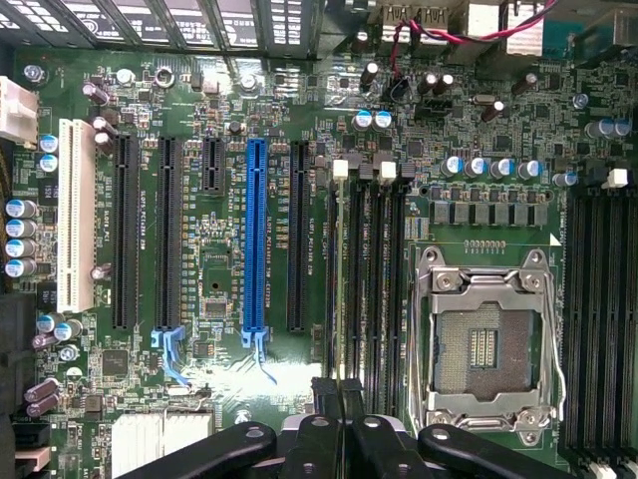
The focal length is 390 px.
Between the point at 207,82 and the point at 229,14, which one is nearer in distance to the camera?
the point at 229,14

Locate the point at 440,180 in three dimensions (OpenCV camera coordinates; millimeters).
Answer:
(62, -33, 200)

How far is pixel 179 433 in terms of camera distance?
185mm

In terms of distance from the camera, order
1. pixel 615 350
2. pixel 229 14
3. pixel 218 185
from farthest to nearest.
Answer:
pixel 615 350 > pixel 218 185 > pixel 229 14

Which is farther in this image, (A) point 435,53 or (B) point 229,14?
(A) point 435,53

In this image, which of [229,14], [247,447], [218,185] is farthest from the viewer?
[218,185]

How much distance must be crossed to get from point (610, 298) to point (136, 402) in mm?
249

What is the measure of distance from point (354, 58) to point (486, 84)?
2.76 inches

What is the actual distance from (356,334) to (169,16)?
165 mm

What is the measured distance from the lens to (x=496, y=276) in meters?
0.199

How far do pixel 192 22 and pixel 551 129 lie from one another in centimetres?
18.4

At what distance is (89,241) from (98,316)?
37 millimetres

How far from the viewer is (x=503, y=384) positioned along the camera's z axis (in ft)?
0.660

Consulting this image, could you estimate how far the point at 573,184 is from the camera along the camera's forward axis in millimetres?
198

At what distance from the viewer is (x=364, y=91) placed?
0.197 m

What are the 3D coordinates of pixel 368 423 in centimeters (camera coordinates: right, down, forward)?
(1.3, 4.6, 10.0)

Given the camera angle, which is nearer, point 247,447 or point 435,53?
point 247,447

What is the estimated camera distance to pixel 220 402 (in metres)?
0.194

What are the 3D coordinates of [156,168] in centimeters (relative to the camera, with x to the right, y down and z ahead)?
(-7.9, -3.7, 19.0)

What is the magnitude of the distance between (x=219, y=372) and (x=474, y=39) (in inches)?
7.61

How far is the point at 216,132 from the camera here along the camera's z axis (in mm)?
192

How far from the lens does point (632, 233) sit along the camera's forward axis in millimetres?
205

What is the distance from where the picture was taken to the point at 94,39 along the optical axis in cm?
17.9
